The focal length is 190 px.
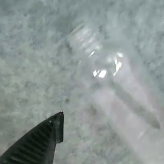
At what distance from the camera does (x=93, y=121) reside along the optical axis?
175mm

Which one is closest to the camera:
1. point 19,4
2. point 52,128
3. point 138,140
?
point 52,128

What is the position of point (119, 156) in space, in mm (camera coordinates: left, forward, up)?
(-37, 188, -74)

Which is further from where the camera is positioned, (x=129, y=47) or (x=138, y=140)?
(x=138, y=140)

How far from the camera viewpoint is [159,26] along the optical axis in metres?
0.135

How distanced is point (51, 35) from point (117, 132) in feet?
0.343

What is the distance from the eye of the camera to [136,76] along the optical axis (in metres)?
0.152

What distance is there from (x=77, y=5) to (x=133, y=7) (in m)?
0.038

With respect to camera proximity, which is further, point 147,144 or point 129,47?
point 147,144

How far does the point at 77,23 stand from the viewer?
142 mm

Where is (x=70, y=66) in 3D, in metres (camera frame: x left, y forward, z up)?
(0.009, 0.156, 0.013)

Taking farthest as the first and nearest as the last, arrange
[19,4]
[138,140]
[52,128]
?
[138,140] → [19,4] → [52,128]

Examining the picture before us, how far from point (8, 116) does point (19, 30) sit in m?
0.085

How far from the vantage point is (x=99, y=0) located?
0.133 meters

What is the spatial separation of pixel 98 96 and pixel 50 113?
4.9 cm

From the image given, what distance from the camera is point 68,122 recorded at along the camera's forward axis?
0.590 feet

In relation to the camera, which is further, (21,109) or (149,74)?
(21,109)

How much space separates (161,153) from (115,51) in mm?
110

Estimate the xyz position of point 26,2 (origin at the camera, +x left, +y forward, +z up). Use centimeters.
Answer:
(4.0, 14.1, 5.7)

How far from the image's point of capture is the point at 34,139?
0.102 meters

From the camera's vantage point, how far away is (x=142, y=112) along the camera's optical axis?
6.49 inches

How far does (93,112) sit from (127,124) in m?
0.033

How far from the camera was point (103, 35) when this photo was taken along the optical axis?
0.467ft
